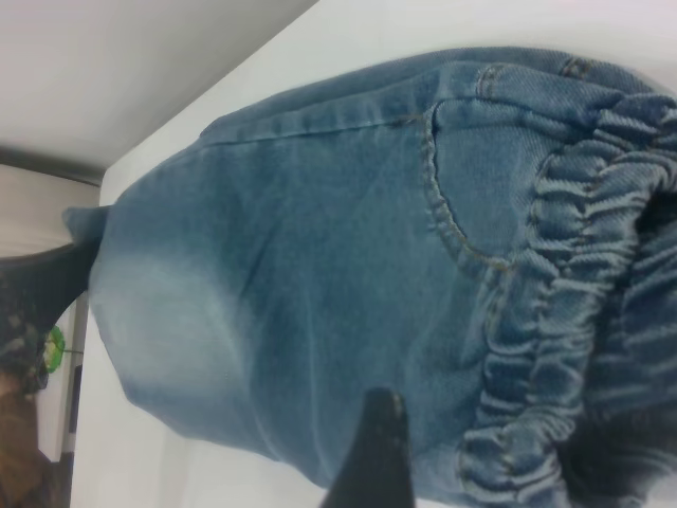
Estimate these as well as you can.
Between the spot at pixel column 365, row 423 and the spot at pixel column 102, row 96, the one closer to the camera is the spot at pixel column 365, row 423.
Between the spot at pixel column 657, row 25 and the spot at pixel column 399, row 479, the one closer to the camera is the spot at pixel column 399, row 479.
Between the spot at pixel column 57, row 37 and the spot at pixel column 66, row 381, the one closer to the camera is the spot at pixel column 57, row 37.
